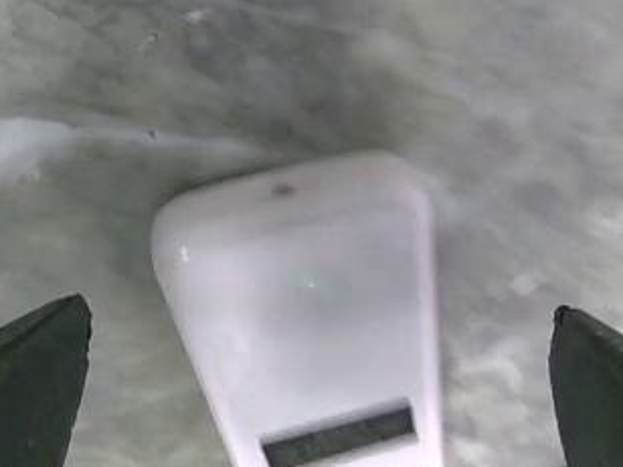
distance between the surface at column 334, row 314 and the surface at column 77, row 132: 6.1 cm
the surface at column 112, row 273 depth from viewpoint: 16.7 cm
camera-to-surface at column 77, row 132 distance: 14.4 cm
camera-to-surface at column 409, row 156 distance: 16.2 cm
